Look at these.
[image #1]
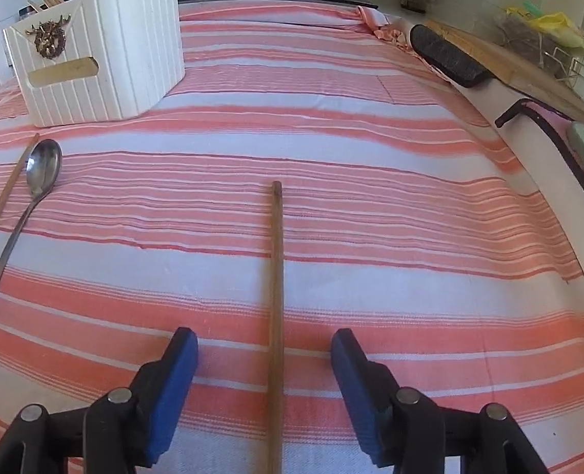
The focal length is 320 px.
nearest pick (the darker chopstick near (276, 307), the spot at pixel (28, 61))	The darker chopstick near (276, 307).
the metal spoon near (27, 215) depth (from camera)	6.1 in.
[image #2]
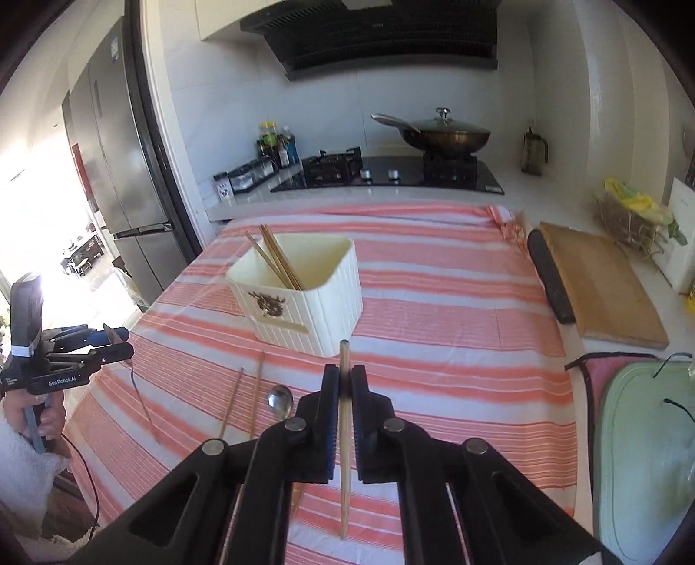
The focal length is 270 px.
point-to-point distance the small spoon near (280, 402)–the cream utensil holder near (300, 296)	5.3 in.
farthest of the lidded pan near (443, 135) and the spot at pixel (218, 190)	The spot at pixel (218, 190).
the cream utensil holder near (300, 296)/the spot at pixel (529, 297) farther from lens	The spot at pixel (529, 297).
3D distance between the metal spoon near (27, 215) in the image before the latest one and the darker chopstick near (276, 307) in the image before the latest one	6.9 in.
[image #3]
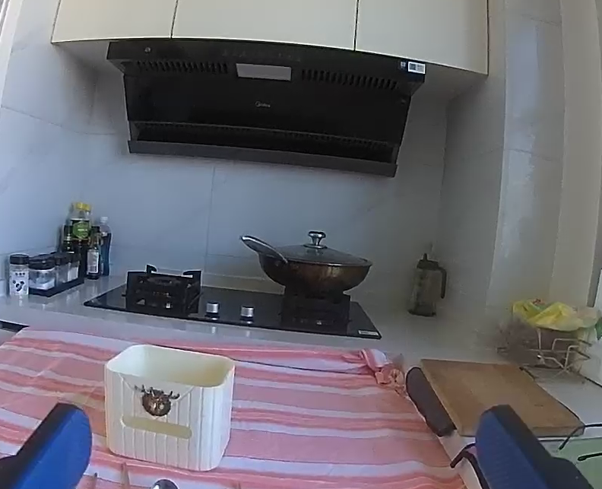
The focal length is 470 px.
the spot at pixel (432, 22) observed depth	46.0 in.
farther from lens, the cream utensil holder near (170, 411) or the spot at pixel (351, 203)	The spot at pixel (351, 203).
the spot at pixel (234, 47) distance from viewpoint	46.2 in.
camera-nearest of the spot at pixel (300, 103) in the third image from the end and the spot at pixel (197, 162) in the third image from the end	The spot at pixel (197, 162) in the third image from the end.
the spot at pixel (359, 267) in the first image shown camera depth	5.9 in.
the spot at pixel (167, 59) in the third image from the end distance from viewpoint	10.0 in.
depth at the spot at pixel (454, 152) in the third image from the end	8.8 in.
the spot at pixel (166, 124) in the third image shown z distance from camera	55.9 in.
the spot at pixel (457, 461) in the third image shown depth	22.1 in.
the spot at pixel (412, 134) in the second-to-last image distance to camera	26.7 in.
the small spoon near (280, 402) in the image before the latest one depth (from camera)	12.2 in.
